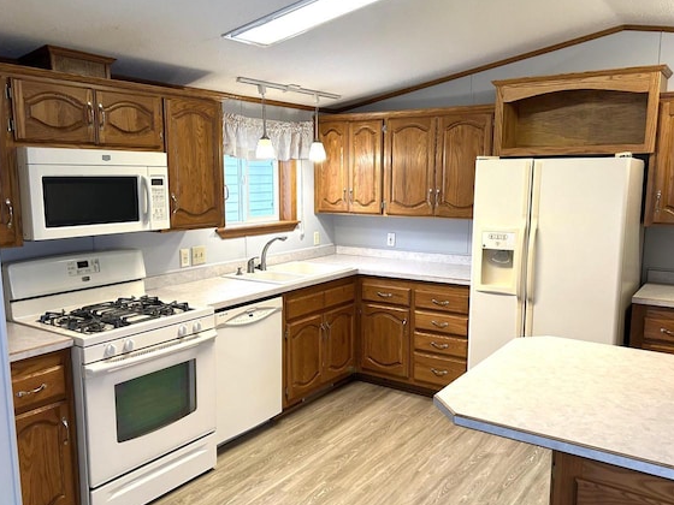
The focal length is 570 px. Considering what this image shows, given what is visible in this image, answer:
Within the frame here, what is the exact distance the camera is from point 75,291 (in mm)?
2809

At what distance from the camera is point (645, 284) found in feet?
11.7

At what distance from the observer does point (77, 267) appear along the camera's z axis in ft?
9.24

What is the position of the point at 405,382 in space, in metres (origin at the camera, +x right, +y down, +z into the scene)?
(0.49, 0.94, 4.04)

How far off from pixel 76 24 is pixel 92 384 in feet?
4.91

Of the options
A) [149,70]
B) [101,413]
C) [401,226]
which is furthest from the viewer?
[401,226]

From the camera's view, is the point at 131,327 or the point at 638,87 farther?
the point at 638,87

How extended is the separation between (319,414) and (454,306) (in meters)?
1.14

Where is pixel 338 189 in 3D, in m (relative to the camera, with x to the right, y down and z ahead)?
(0.01, -0.49, 4.43)

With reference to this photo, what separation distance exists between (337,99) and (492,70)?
1.13 m

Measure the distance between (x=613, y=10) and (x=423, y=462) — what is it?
8.87ft

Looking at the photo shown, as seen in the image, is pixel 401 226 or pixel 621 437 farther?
pixel 401 226

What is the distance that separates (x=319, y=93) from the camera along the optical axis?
4.02 meters

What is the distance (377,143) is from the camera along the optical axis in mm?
4204

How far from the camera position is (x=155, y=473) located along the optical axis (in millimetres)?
2643

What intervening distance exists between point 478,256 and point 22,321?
250cm

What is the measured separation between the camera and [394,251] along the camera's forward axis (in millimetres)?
4551

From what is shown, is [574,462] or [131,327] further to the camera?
[131,327]

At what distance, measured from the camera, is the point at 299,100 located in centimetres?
420

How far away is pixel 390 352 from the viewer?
4.04m

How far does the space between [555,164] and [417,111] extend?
45.3 inches

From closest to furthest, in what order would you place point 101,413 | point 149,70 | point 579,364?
point 579,364 → point 101,413 → point 149,70

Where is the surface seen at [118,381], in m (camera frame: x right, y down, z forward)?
(-0.94, 0.56, 2.43)
